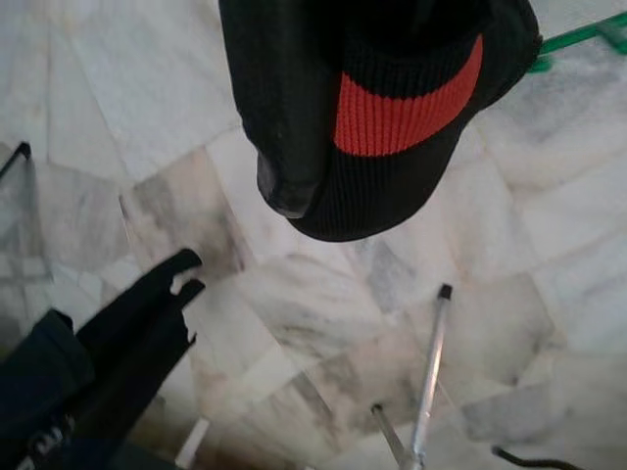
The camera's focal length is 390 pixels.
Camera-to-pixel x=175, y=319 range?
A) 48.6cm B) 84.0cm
B)
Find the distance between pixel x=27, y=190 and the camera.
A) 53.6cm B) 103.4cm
B)
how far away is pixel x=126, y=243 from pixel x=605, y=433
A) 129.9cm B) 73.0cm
A)
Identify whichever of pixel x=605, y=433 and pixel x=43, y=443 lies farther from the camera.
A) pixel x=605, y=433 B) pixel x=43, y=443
A)
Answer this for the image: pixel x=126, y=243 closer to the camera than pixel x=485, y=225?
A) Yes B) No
B)
